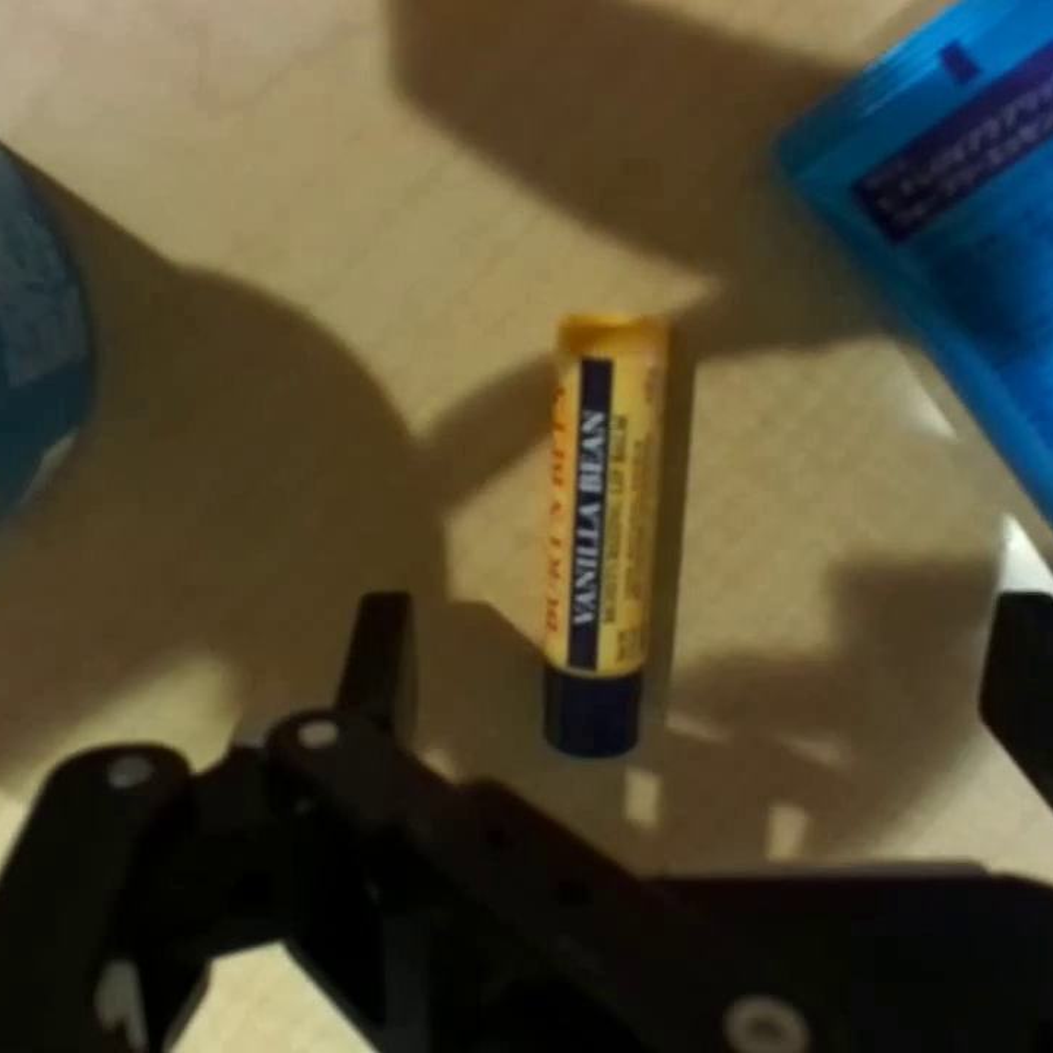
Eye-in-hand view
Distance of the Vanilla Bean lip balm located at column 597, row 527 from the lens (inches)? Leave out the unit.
6.0
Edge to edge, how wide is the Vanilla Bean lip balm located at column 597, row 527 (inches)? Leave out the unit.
0.6
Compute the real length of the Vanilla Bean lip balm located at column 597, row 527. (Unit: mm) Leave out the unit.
67
